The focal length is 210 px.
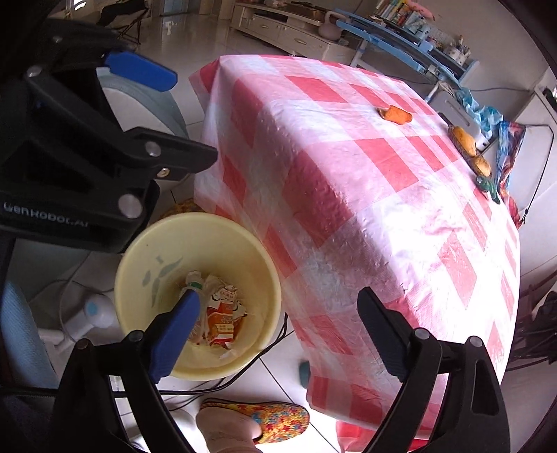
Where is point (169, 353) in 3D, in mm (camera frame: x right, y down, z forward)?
(-44, 48, 69)

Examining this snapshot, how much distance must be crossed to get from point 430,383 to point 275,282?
0.23 metres

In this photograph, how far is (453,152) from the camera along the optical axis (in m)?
0.27

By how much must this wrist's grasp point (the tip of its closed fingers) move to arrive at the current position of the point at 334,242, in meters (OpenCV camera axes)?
(0.037, -0.031, 0.014)

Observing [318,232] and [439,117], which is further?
[439,117]

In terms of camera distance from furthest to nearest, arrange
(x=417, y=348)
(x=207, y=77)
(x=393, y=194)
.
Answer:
(x=207, y=77) → (x=393, y=194) → (x=417, y=348)

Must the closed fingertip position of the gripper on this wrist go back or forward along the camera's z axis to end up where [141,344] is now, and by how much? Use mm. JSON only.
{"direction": "back", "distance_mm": 69}

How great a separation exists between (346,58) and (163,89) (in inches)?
66.76

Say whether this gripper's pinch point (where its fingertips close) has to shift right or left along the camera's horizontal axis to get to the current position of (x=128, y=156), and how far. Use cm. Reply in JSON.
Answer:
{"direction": "left", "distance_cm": 4.7}

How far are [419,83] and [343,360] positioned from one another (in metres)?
1.65

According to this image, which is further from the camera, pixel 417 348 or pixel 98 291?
pixel 98 291

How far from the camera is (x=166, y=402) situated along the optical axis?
330 mm

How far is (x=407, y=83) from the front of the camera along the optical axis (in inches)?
40.09

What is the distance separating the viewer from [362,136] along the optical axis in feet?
0.56

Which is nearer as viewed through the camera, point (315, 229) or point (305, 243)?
point (315, 229)

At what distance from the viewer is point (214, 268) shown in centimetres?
45.5

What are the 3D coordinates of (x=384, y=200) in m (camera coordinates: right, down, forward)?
(0.074, -0.024, 0.136)

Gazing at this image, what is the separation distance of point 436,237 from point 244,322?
362 mm

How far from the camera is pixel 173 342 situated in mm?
74

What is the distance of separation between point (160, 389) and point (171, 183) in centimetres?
51.9

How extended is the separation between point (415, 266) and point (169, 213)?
513 millimetres

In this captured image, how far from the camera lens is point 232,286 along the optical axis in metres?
0.44

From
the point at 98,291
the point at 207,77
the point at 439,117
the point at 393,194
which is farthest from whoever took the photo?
the point at 98,291

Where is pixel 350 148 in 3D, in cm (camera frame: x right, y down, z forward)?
(5.6, -6.7, 15.3)

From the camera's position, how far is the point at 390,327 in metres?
0.07

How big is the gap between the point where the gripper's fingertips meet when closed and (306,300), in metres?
0.12

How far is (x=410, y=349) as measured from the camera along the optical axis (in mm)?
62
